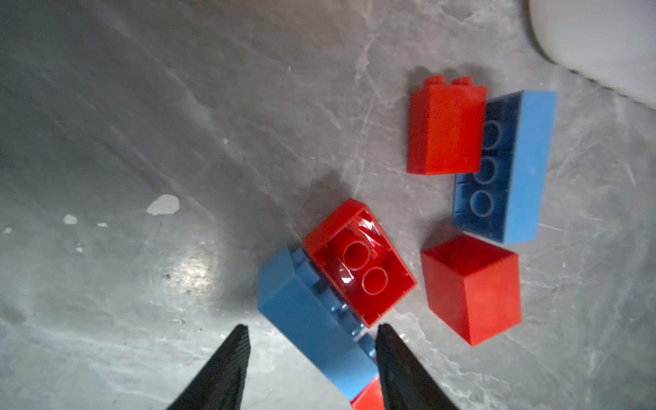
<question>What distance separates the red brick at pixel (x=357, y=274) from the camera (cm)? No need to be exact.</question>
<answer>11 centimeters</answer>
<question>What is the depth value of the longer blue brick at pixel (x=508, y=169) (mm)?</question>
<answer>106 millimeters</answer>
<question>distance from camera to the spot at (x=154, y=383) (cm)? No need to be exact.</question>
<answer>11 centimeters</answer>
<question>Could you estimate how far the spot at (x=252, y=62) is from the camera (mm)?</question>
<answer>99 millimeters</answer>
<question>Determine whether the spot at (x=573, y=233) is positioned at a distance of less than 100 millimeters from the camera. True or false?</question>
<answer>false</answer>
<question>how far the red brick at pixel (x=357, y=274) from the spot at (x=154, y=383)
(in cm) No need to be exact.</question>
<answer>11 centimeters</answer>
